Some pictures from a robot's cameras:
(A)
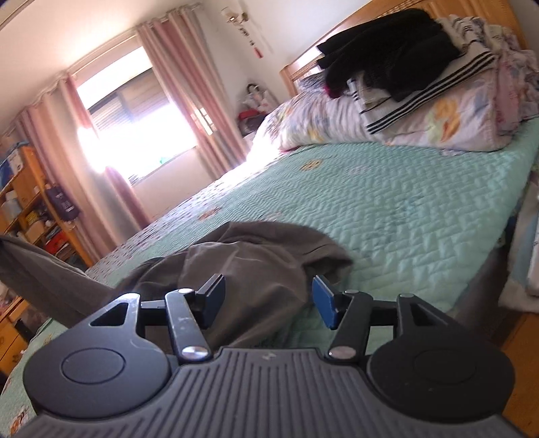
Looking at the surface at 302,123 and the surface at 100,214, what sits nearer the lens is the surface at 302,123.
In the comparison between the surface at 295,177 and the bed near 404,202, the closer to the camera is the bed near 404,202.
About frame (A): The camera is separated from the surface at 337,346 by 5.8 cm.
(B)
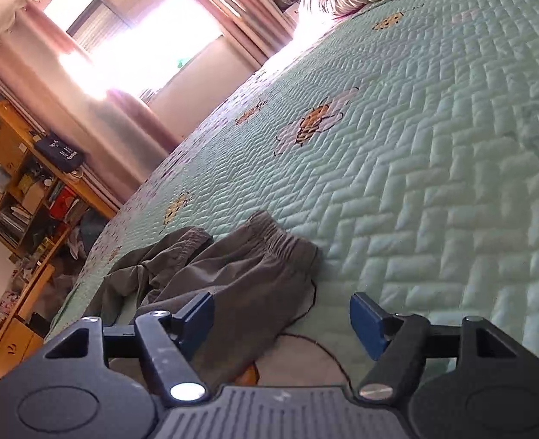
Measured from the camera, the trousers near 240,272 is 20.9 cm away.
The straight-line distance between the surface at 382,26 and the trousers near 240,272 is 56.1 cm.
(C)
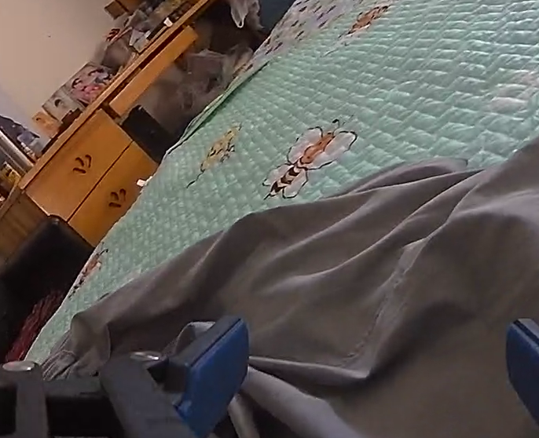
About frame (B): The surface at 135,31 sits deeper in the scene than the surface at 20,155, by 71.1 cm.
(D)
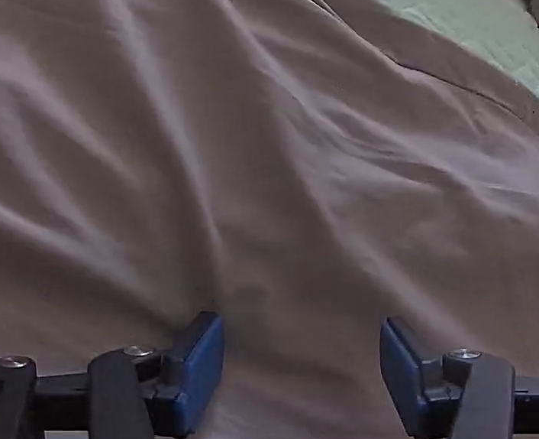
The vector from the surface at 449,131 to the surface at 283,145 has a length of 8.6 cm.
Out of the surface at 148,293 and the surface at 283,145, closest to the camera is the surface at 148,293.
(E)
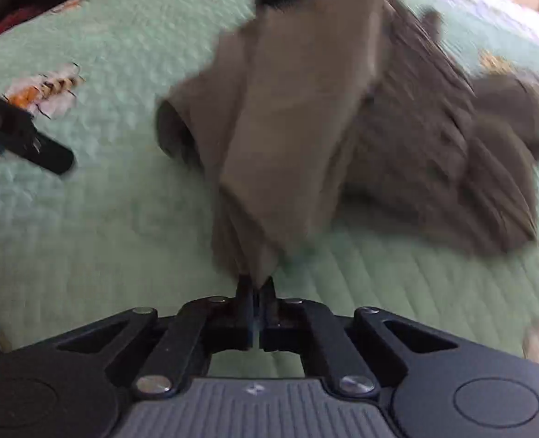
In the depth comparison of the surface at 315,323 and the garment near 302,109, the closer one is the surface at 315,323.
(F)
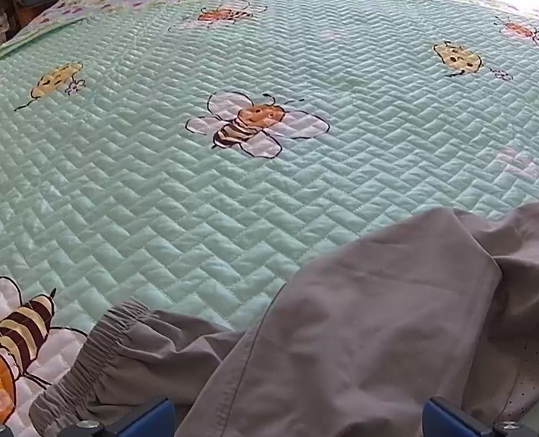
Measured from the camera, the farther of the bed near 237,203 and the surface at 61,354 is the bed near 237,203.
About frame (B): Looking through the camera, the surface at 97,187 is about 231.7 cm away.
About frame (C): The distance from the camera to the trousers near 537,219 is 19.7 cm.
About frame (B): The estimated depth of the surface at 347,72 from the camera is 45.2 cm.
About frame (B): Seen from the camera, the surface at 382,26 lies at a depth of 51.2 cm.
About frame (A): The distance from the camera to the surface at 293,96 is 180.4 cm.
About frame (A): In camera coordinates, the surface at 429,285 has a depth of 17.9 cm.
